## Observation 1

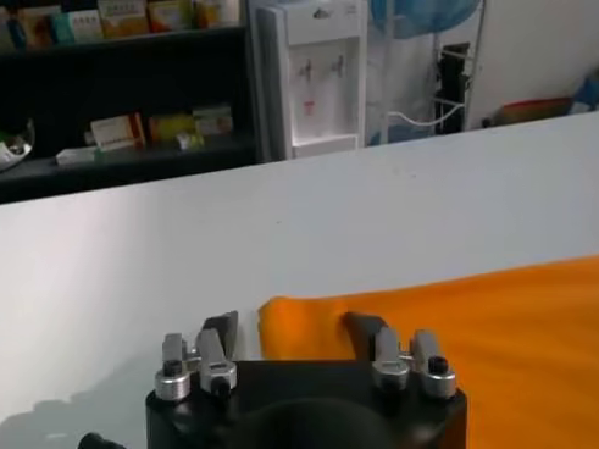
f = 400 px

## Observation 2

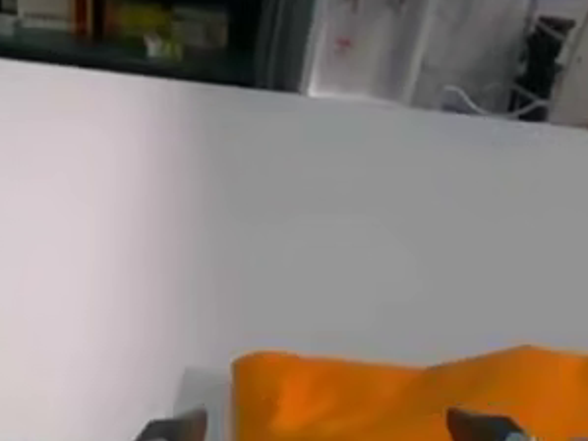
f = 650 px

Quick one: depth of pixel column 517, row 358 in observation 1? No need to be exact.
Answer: 207 millimetres
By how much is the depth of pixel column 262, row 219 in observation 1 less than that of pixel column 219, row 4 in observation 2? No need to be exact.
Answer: 1443 millimetres
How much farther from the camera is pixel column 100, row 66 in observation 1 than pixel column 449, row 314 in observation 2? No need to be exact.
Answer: 1052 millimetres
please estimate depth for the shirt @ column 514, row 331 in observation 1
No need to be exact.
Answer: 221 millimetres
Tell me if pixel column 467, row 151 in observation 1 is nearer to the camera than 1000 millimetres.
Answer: yes
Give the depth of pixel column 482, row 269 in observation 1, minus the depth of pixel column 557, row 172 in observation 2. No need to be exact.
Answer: -311 millimetres
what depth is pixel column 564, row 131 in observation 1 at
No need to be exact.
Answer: 454 millimetres
